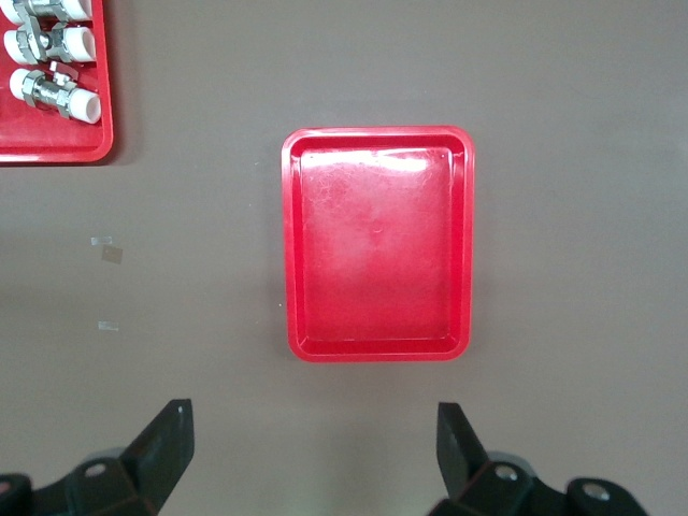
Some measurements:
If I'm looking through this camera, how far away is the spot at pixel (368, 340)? 63.0 cm
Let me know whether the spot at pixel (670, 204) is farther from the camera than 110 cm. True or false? False
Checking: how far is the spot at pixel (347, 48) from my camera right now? 57.4 cm
